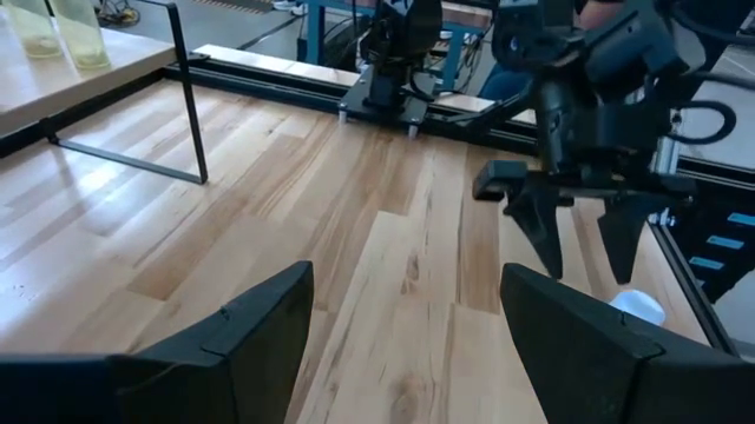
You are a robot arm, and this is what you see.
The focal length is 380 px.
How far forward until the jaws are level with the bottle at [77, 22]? 7.6 inches.
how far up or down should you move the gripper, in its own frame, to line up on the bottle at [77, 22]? Up by 3.6 inches.
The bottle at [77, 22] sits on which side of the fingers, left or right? Left.
